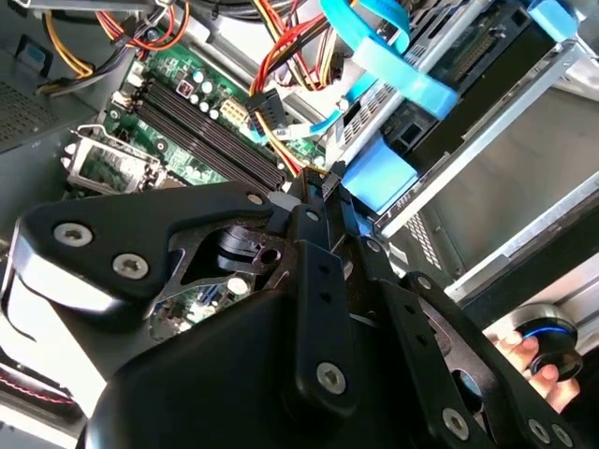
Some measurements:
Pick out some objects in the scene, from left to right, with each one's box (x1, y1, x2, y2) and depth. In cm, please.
1. green motherboard: [81, 44, 324, 185], 28.1 cm
2. blue plastic latch: [342, 135, 417, 213], 16.3 cm
3. blue plastic latch: [356, 213, 373, 236], 16.9 cm
4. blue plastic latch: [527, 0, 578, 43], 12.5 cm

